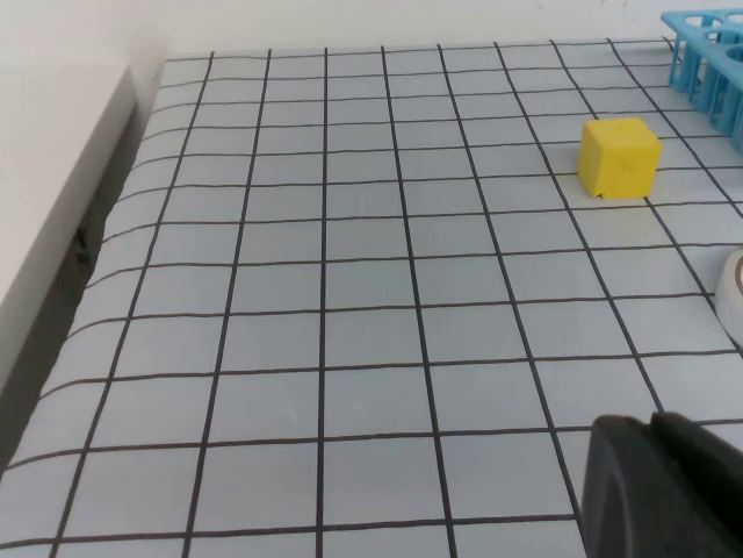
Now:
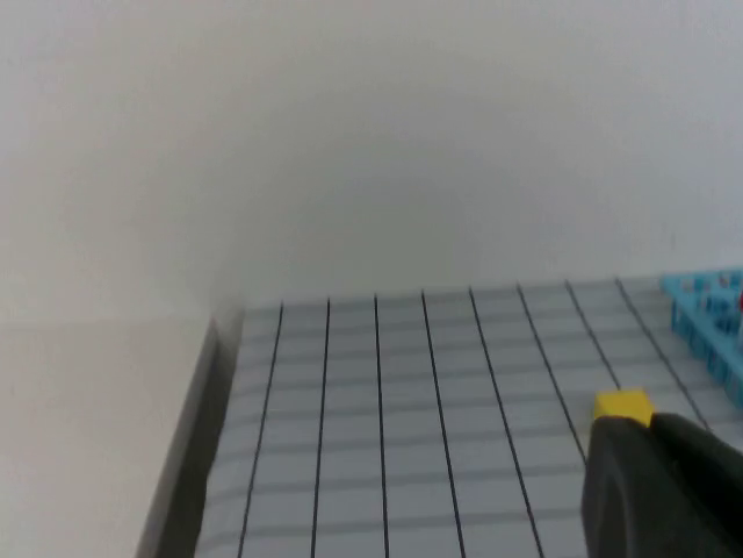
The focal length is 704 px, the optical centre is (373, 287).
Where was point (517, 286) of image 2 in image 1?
[493, 43]
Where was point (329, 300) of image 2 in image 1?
[270, 50]
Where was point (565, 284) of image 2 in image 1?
[549, 42]
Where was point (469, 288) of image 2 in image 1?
[437, 46]
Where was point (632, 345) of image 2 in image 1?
[623, 96]
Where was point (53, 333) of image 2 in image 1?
out of view
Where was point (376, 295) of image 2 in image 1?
[327, 48]
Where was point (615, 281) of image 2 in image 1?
[606, 40]
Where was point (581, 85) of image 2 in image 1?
out of view
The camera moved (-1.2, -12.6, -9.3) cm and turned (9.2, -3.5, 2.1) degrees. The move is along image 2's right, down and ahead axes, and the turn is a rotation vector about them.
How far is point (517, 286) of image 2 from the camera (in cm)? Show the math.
Same point in image 1: (493, 43)
Lens distortion: small
Corrected for the turn = (493, 43) rotated by (-9.2, 3.5, -2.1) degrees = (525, 157)
Shift in y = 157 - 286 = -129 px
Pixels from centre = 157 - 287 = -130 px
Depth = (focal length * move down - pixels from centre * move ahead) / shift = (704 * (-12.6) - (-130) * (-9.3)) / (-129) = (-8870.4 - 1209) / (-129) = -10079.4 / (-129) = 78.1 cm
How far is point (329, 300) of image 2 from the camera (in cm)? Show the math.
Same point in image 1: (270, 50)
Lens distortion: small
Corrected for the turn = (270, 50) rotated by (-9.2, 3.5, -2.1) degrees = (311, 175)
Shift in y = 175 - 300 = -125 px
Pixels from centre = 175 - 287 = -112 px
Depth = (focal length * move down - pixels from centre * move ahead) / shift = (704 * (-12.6) - (-112) * (-9.3)) / (-125) = (-8870.4 - 1041.6) / (-125) = -9912 / (-125) = 79.3 cm
